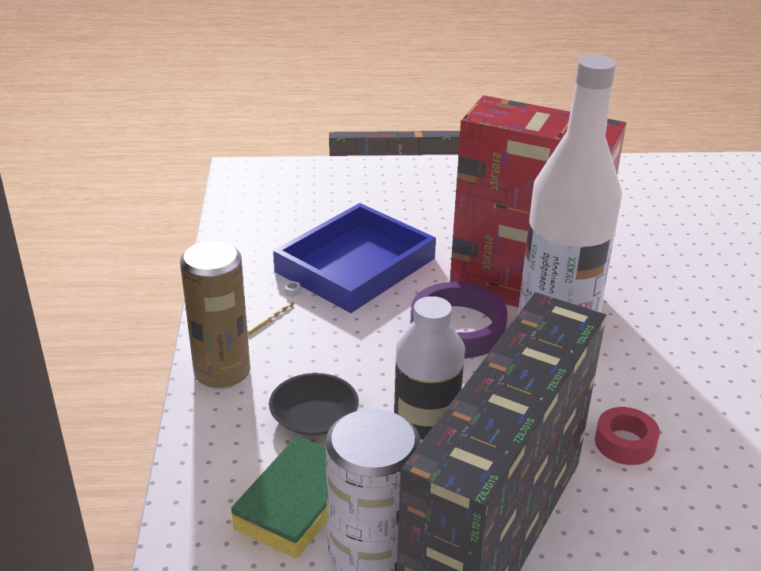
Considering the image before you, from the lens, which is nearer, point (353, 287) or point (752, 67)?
point (353, 287)

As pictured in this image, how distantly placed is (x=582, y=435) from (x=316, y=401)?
239 millimetres

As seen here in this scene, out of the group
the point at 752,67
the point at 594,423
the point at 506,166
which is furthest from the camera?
the point at 752,67

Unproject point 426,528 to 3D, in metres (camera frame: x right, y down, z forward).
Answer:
(0.029, 0.154, 0.606)

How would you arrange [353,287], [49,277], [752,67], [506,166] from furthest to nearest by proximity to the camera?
[752,67] → [49,277] → [353,287] → [506,166]

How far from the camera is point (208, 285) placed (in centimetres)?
81.6

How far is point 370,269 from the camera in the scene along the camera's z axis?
3.447 ft

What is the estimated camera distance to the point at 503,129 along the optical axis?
0.898 metres

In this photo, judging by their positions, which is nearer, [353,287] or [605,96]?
[605,96]

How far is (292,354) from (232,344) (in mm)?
87

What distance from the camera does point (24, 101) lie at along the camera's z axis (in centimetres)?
339.2

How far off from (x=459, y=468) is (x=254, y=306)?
1.484 ft

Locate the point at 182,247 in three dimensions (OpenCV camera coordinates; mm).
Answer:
(-543, -103, 2626)

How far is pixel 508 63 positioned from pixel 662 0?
113.0cm

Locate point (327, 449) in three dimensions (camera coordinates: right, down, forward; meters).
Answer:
(-0.036, 0.113, 0.660)

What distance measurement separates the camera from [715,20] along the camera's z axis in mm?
4208

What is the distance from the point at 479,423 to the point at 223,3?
3977 mm

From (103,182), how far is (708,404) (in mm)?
2376

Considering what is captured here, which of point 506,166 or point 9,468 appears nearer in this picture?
point 506,166

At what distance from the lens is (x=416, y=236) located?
3.512 feet

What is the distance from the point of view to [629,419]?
843mm

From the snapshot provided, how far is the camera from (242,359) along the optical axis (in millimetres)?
880

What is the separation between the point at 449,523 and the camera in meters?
0.592
